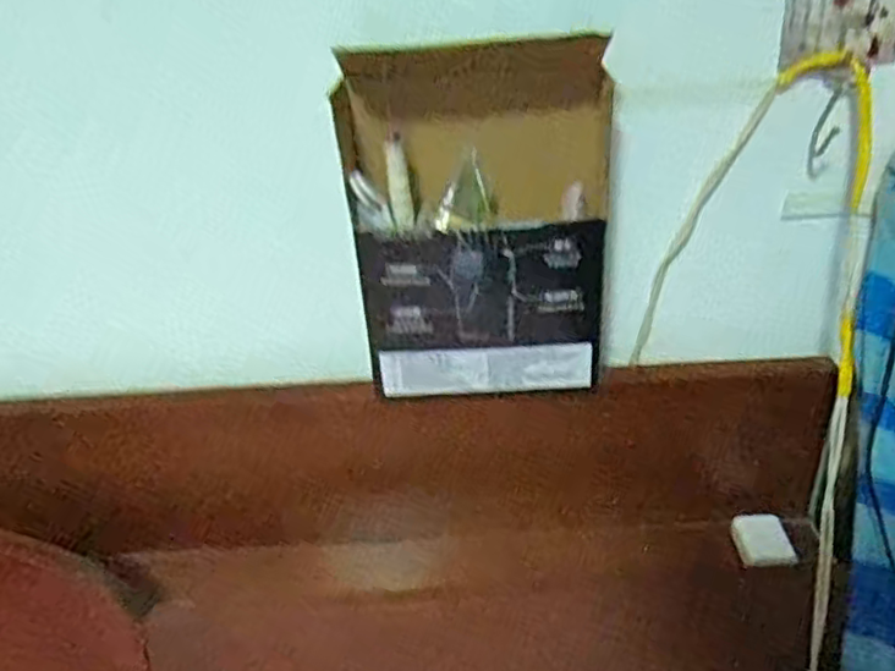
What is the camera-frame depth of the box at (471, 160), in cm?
52.5
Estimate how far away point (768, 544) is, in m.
0.618
